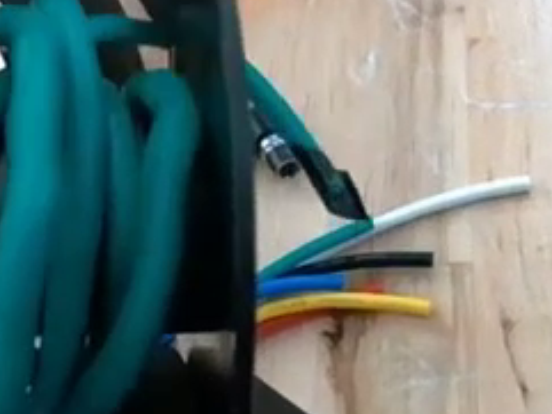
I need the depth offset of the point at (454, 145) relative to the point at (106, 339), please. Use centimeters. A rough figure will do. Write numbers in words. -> Seventeen centimetres
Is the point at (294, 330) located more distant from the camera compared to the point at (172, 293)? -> Yep
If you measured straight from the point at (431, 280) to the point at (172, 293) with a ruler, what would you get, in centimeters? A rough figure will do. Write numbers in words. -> Fifteen centimetres
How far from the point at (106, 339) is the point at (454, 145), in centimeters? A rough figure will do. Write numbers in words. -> Nineteen centimetres
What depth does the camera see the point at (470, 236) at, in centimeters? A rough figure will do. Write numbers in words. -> Twenty-three centimetres
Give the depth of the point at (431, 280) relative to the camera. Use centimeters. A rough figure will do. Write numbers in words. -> Twenty-three centimetres
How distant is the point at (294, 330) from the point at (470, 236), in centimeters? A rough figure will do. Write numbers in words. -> Six centimetres
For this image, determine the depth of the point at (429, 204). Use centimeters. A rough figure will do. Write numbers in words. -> Twenty-four centimetres
